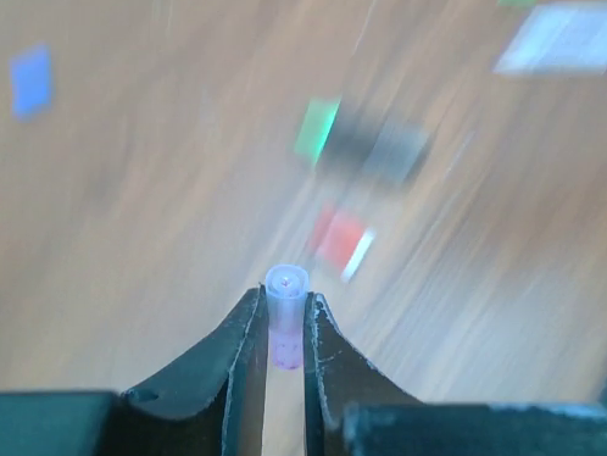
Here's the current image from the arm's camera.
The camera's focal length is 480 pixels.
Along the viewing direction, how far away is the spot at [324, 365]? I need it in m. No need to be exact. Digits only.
0.09

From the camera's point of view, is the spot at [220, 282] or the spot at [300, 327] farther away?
spot at [220, 282]

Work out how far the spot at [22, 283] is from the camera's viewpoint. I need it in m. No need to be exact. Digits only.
0.35

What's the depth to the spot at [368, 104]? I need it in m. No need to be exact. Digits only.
0.41

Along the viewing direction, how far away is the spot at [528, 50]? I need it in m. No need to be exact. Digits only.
0.43

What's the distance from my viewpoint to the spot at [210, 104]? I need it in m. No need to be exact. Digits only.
0.41

